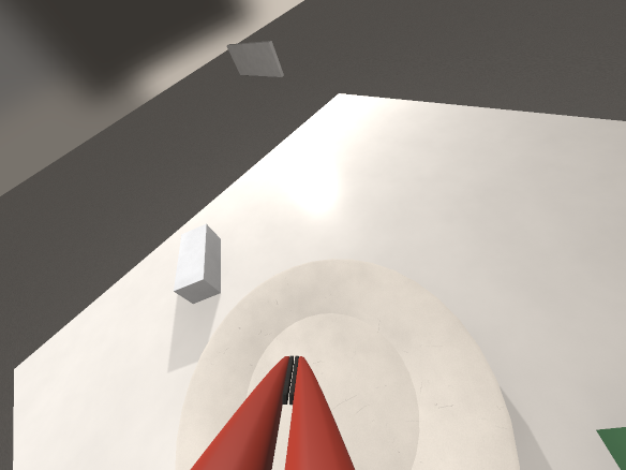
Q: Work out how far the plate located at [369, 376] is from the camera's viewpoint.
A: 0.227 m
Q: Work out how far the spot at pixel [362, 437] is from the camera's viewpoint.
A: 0.203 m
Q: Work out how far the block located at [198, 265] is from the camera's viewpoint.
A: 0.322 m
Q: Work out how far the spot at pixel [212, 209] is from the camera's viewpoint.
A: 0.451 m
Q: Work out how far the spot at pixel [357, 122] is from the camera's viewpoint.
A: 0.481 m
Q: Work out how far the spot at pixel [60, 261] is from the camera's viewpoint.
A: 1.736 m
